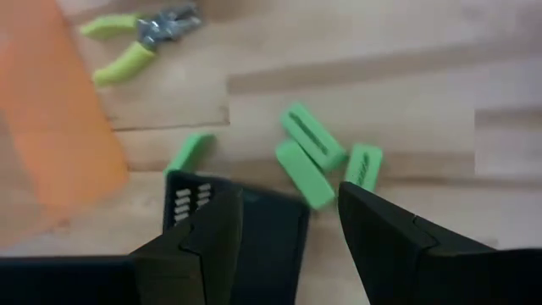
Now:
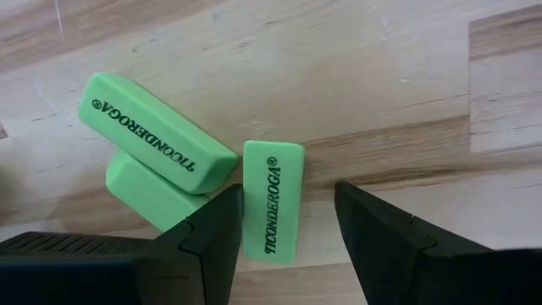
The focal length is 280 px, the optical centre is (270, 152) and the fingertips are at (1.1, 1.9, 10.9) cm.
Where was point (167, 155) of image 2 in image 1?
[316, 145]
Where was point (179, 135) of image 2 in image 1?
[325, 137]
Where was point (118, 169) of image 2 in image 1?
[287, 149]
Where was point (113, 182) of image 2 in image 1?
[281, 156]
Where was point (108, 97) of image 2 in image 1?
[298, 113]
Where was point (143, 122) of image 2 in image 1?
[311, 127]
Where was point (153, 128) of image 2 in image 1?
[315, 131]
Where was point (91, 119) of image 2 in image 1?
[286, 121]
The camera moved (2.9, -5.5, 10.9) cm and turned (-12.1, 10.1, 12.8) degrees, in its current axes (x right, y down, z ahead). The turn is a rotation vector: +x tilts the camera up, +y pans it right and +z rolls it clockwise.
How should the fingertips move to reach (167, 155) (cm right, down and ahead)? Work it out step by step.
In image 1: (316, 145)
Lens distortion: small
Without the rotation = (316, 145) rotated by (12.1, -10.1, -12.8) degrees = (258, 81)
Disparity in x = 258 - 167 = 91 px
Pixels from centre = 258 - 270 = -12 px
Depth = (focal length × move right - pixels from centre × move ahead) / disparity = (280 × 2.9 - (-12) × 10.9) / 91 = (812 - (-130.8)) / 91 = 942.8 / 91 = 10.4 cm
Right of the camera = (x - centre x) × depth / focal length = (167 - 270) × 10.4 / 280 = -3.8 cm
Down from the camera = (y - centre y) × depth / focal length = (155 - 152) × 10.4 / 280 = 0.1 cm
Offset = (right, down, depth) - fingertips = (-3.8, 0.1, 10.4) - (1.1, 1.9, 10.9) = (-4.9, -1.8, -0.5) cm
Between the fingers? maybe
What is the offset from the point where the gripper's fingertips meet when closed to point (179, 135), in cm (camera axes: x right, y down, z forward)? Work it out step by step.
In image 1: (325, 137)
Lens distortion: small
Without the rotation = (325, 137) rotated by (12.1, -10.1, -12.8) degrees = (265, 71)
Disparity in x = 265 - 179 = 86 px
Pixels from centre = 265 - 270 = -5 px
Depth = (focal length × move right - pixels from centre × move ahead) / disparity = (280 × 2.9 - (-5) × 10.9) / 86 = (812 - (-54.5)) / 86 = 866.5 / 86 = 10.1 cm
Right of the camera = (x - centre x) × depth / focal length = (179 - 270) × 10.1 / 280 = -3.3 cm
Down from the camera = (y - centre y) × depth / focal length = (135 - 152) × 10.1 / 280 = -0.6 cm
Offset = (right, down, depth) - fingertips = (-3.3, -0.6, 10.1) - (1.1, 1.9, 10.9) = (-4.4, -2.5, -0.8) cm
Between the fingers? no
